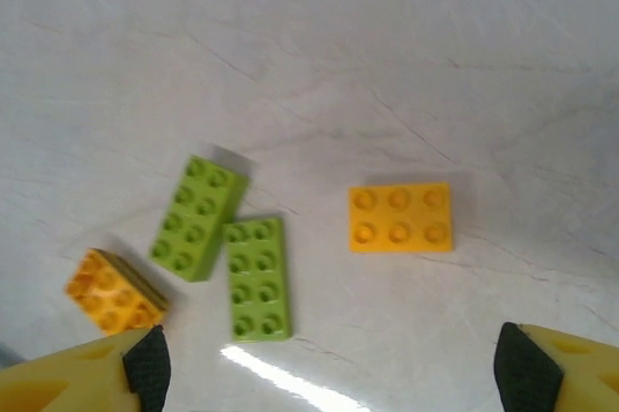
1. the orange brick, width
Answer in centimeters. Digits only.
3.1
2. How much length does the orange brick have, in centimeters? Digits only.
4.8
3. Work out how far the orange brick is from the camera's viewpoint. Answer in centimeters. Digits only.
21.1
